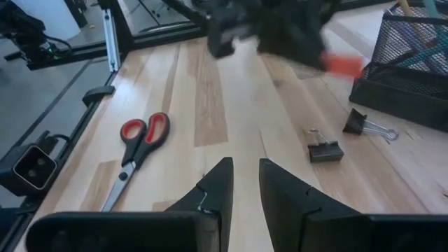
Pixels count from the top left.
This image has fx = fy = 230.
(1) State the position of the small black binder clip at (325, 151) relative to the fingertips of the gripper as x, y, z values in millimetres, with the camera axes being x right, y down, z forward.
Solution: (101, 9, 141)
